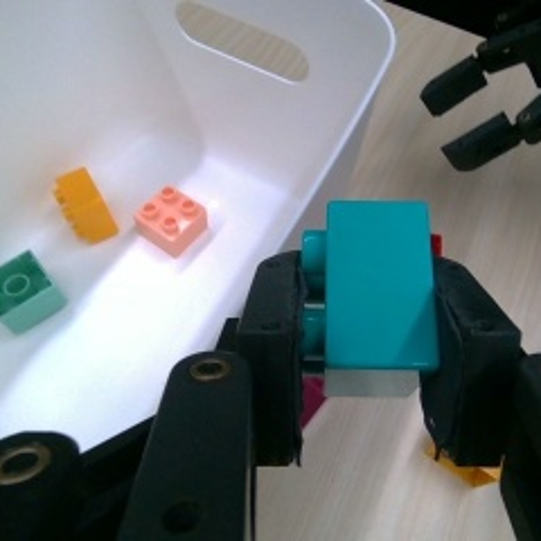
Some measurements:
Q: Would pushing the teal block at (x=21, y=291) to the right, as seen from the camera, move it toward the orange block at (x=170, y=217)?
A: yes
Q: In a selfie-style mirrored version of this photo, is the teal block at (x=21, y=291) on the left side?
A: no
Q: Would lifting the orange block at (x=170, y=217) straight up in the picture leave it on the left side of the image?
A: yes
